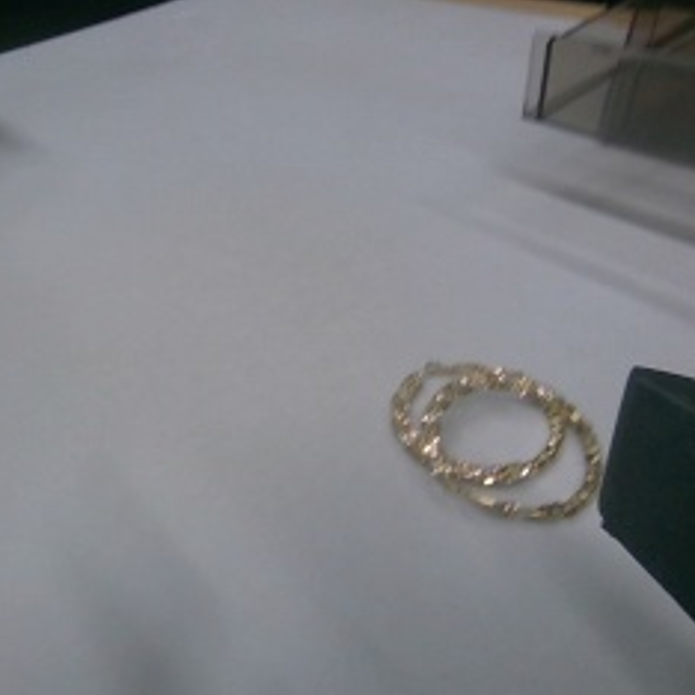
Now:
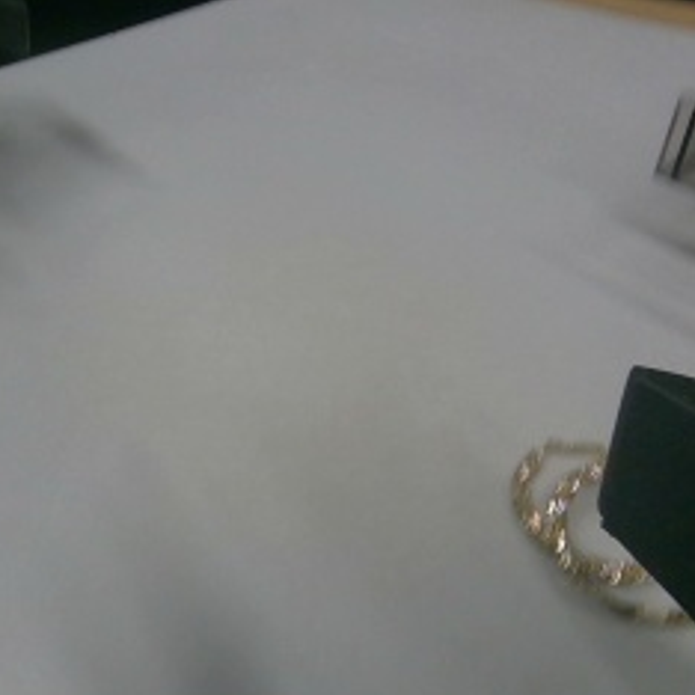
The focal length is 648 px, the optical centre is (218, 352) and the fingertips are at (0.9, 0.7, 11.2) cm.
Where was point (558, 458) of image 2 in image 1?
[437, 379]
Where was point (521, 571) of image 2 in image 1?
[396, 482]
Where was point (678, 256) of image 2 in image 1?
[557, 200]
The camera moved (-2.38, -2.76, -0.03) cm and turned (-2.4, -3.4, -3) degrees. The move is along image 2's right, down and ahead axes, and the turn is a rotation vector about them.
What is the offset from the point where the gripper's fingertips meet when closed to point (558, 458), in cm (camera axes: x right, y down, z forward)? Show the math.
In image 1: (437, 379)
Lens distortion: small
Corrected for the turn = (437, 379) rotated by (2.4, 3.4, 3) degrees = (479, 365)
Disparity in y = 365 - 458 = -93 px
Pixels from centre = 365 - 352 = 13 px
Depth = (focal length * move down - pixels from centre * move ahead) / disparity = (648 * (-2.76) - 13 * (-0.03)) / (-93) = (-1788.48 - (-0.39)) / (-93) = -1788.09 / (-93) = 19.2 cm
Right of the camera = (x - centre x) * depth / focal length = (558 - 218) * 19.2 / 648 = 10.1 cm
Down from the camera = (y - centre y) * depth / focal length = (458 - 352) * 19.2 / 648 = 3.1 cm
Offset = (right, down, depth) - fingertips = (10.1, 3.1, 19.2) - (0.9, 0.7, 11.2) = (9.2, 2.4, 8.0) cm
Between the fingers? no
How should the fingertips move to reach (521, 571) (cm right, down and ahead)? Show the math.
In image 1: (396, 482)
Lens distortion: small
Corrected for the turn = (396, 482) rotated by (2.4, 3.4, 3) degrees = (430, 466)
Disparity in y = 466 - 571 = -105 px
Pixels from centre = 466 - 352 = 114 px
Depth = (focal length * move down - pixels from centre * move ahead) / disparity = (648 * (-2.76) - 114 * (-0.03)) / (-105) = (-1788.48 - (-3.42)) / (-105) = -1785.06 / (-105) = 17.0 cm
Right of the camera = (x - centre x) * depth / focal length = (521 - 218) * 17.0 / 648 = 7.9 cm
Down from the camera = (y - centre y) * depth / focal length = (571 - 352) * 17.0 / 648 = 5.7 cm
Offset = (right, down, depth) - fingertips = (7.9, 5.7, 17.0) - (0.9, 0.7, 11.2) = (7.0, 5.0, 5.8) cm
Between the fingers? no
